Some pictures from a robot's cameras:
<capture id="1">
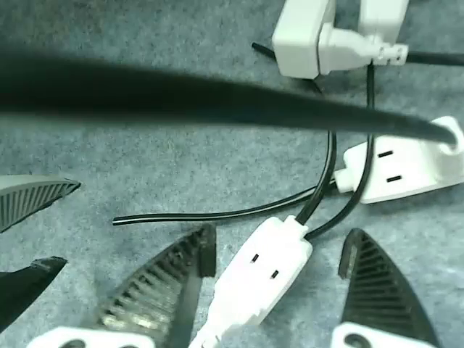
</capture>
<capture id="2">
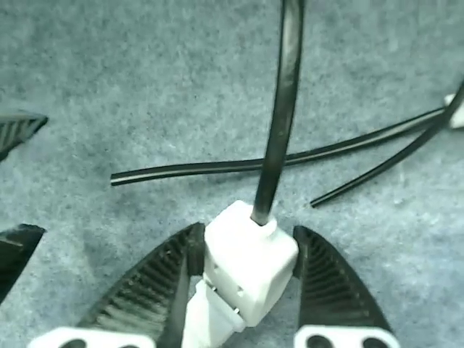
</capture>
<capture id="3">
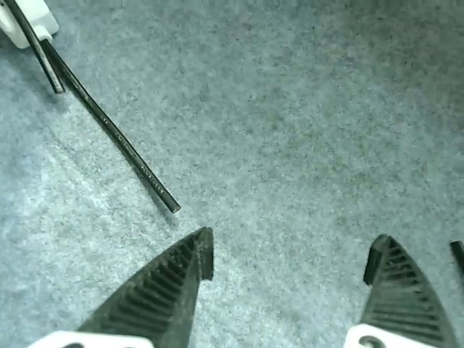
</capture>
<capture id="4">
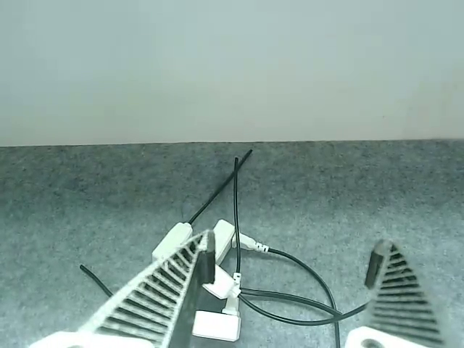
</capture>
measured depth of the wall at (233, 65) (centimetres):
33.9
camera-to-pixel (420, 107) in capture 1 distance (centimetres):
16.0
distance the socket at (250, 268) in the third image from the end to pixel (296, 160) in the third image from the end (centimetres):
4.9
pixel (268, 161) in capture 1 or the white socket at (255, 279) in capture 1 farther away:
pixel (268, 161) in capture 1
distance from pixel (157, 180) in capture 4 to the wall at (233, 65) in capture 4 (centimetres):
16.7
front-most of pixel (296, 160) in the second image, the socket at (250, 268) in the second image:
socket at (250, 268) in the second image
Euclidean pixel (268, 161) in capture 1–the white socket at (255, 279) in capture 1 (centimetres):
6.7
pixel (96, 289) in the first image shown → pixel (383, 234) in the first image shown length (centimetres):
17.9
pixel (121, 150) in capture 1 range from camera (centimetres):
21.8
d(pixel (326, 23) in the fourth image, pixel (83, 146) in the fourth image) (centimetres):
33.1
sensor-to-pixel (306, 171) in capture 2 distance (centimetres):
13.4
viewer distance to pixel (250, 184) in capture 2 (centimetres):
14.1
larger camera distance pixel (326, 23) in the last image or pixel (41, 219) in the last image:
pixel (41, 219) in the last image
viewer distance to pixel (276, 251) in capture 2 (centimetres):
11.0
